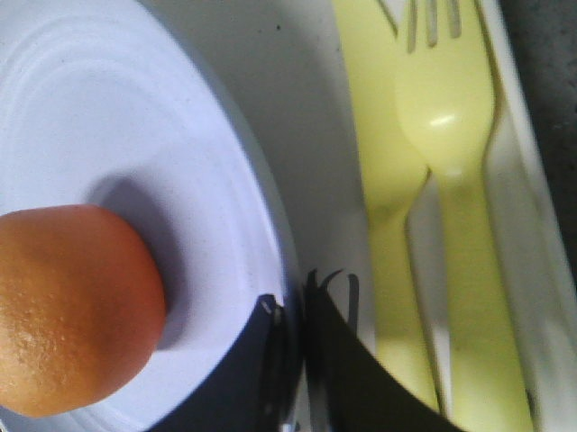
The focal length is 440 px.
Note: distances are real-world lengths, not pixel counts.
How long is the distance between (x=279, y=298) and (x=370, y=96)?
0.218 feet

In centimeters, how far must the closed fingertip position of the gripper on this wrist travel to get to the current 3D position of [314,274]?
3.8

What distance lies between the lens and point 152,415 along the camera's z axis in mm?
187

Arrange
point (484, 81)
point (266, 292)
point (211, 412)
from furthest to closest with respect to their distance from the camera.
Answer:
1. point (266, 292)
2. point (484, 81)
3. point (211, 412)

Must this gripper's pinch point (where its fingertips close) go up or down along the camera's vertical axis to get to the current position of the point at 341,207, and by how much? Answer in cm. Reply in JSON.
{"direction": "up", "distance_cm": 3.1}

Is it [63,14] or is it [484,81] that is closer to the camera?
[484,81]

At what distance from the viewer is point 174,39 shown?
0.139m

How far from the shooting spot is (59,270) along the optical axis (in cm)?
13.1

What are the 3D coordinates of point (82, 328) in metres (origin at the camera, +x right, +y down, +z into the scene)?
(-0.059, 0.036, 0.131)

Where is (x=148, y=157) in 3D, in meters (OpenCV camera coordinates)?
(-0.050, -0.018, 0.163)

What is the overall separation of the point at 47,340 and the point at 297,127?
0.103 m

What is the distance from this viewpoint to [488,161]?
0.382 ft

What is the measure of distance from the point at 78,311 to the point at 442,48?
0.126 m

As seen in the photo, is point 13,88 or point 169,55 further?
point 13,88

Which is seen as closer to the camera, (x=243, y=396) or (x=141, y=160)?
(x=243, y=396)

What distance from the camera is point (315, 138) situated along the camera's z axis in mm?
153

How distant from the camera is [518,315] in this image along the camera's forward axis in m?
0.116

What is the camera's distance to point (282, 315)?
99mm

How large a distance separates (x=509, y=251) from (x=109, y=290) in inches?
4.59

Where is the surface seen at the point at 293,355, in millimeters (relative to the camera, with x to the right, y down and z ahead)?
(2, 34, 102)

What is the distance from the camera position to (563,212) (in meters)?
0.113

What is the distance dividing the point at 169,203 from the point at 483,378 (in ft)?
0.373

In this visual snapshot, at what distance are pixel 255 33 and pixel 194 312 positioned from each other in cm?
10.7

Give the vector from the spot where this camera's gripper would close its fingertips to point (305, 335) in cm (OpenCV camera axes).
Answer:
(0.1, -0.2, -1.5)

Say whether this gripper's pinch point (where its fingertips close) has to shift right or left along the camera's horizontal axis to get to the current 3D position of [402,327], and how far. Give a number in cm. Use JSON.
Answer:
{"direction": "right", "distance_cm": 3.2}

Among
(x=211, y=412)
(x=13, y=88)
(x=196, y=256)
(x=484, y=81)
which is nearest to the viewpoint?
(x=211, y=412)

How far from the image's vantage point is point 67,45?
0.170 m
